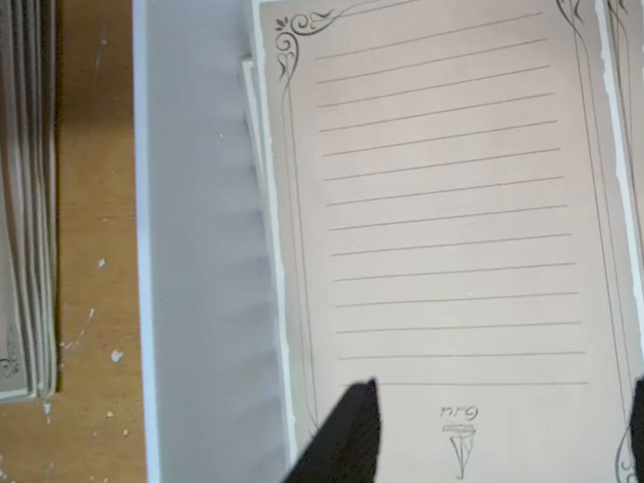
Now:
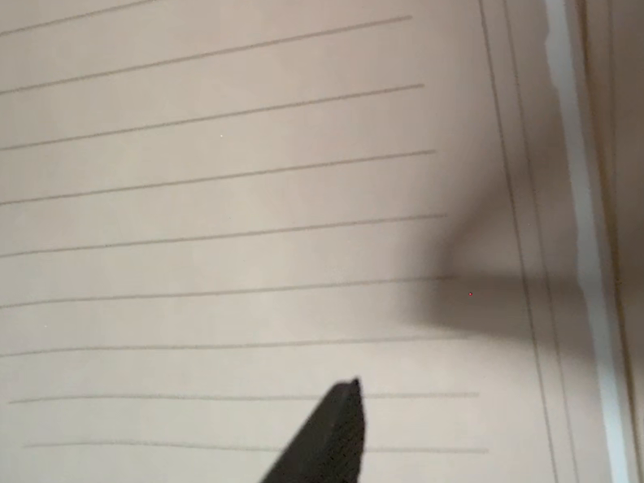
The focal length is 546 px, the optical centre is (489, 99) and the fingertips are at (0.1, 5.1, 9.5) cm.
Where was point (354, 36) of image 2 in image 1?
[525, 74]
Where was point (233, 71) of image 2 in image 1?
[470, 89]
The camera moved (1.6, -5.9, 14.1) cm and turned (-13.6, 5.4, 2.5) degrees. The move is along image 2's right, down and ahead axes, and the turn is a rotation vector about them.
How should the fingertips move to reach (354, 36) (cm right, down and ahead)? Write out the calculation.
Same point in image 1: (525, 74)
Lens distortion: small
Without the rotation = (525, 74) rotated by (13.6, -5.4, -2.5) degrees = (470, -60)
Shift in x = 470 - 354 = 116 px
Pixels from centre = 470 - 489 = -19 px
Depth = (focal length · move right - pixels from centre · move ahead) / shift = (546 · 1.6 - (-19) · 14.1) / 116 = (873.6 - (-267.9)) / 116 = 1141.5 / 116 = 9.8 cm
Right of the camera = (x - centre x) · depth / focal length = (354 - 489) · 9.8 / 546 = -2.4 cm
Down from the camera = (y - centre y) · depth / focal length = (36 - 99) · 9.8 / 546 = -1.1 cm
From the fingertips = (right, down, depth) - fingertips = (-2.4, -1.1, 9.8) - (0.1, 5.1, 9.5) = (-2.5, -6.2, 0.3) cm
Between the fingers? no
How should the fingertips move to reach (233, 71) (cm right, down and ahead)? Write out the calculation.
Same point in image 1: (470, 89)
Lens distortion: small
Without the rotation = (470, 89) rotated by (13.6, -5.4, -2.5) degrees = (413, -42)
Shift in x = 413 - 233 = 180 px
Pixels from centre = 413 - 489 = -76 px
Depth = (focal length · move right - pixels from centre · move ahead) / shift = (546 · 1.6 - (-76) · 14.1) / 180 = (873.6 - (-1071.6)) / 180 = 1945.2 / 180 = 10.8 cm
Right of the camera = (x - centre x) · depth / focal length = (233 - 489) · 10.8 / 546 = -5.1 cm
Down from the camera = (y - centre y) · depth / focal length = (71 - 99) · 10.8 / 546 = -0.6 cm
From the fingertips = (right, down, depth) - fingertips = (-5.1, -0.6, 10.8) - (0.1, 5.1, 9.5) = (-5.2, -5.7, 1.3) cm
Between the fingers? no
